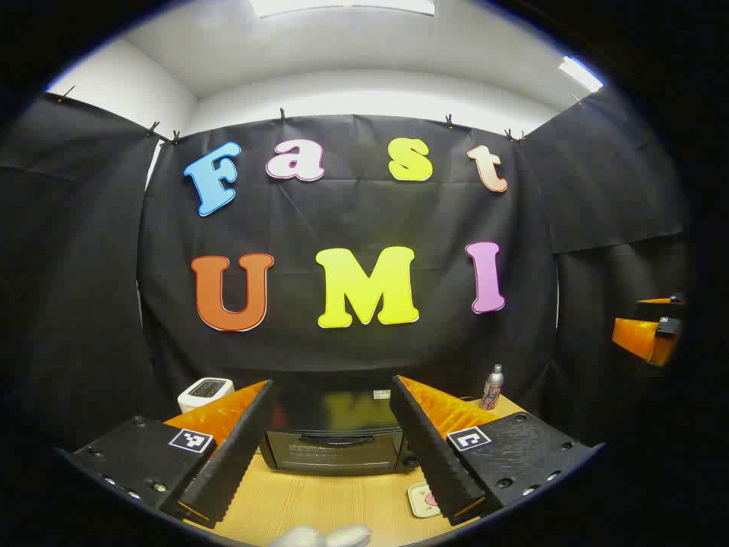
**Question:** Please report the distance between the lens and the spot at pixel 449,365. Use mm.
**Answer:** 747 mm

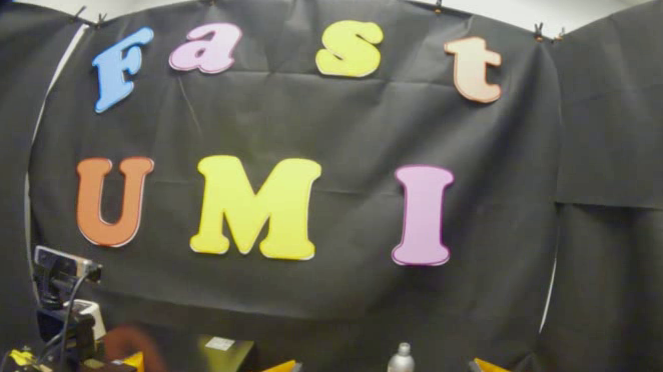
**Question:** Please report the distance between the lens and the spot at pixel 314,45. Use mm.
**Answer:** 929 mm

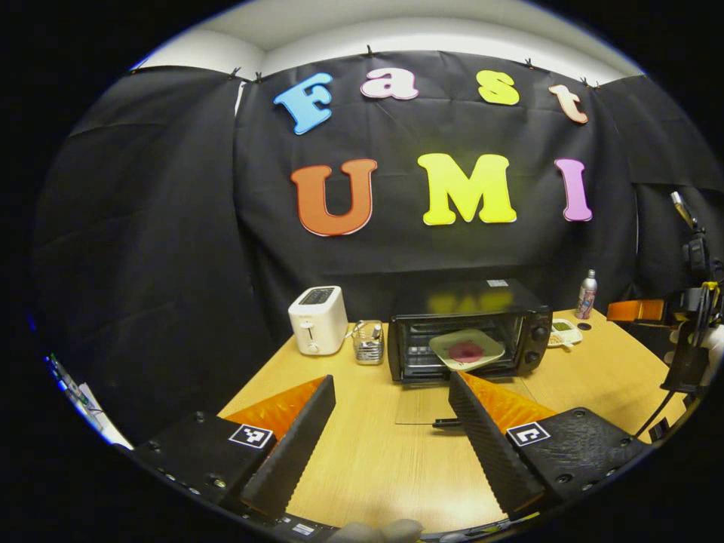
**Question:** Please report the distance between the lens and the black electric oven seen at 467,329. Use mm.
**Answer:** 524 mm

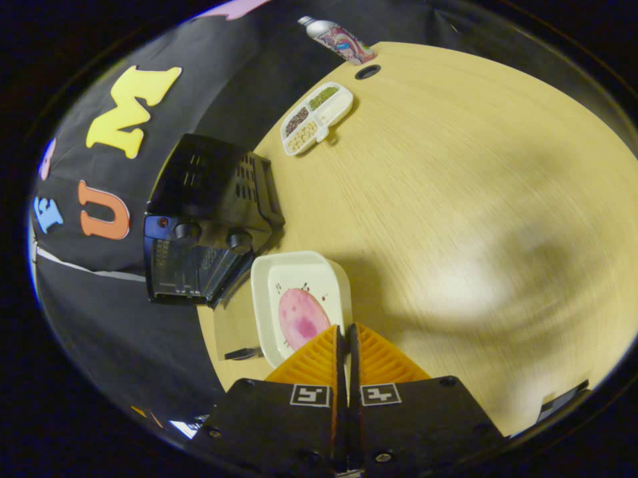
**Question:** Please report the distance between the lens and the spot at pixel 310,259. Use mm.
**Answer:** 182 mm

